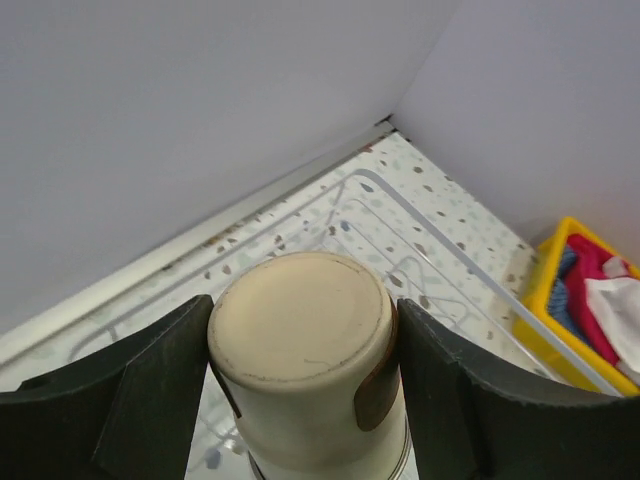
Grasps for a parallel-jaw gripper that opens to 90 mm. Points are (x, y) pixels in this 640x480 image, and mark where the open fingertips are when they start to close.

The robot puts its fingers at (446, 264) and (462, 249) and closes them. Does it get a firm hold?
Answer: Yes

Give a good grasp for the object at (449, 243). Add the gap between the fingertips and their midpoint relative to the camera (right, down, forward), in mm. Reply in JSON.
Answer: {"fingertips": [[442, 262], [465, 250]], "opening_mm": 57, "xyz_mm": [176, 19, 536]}

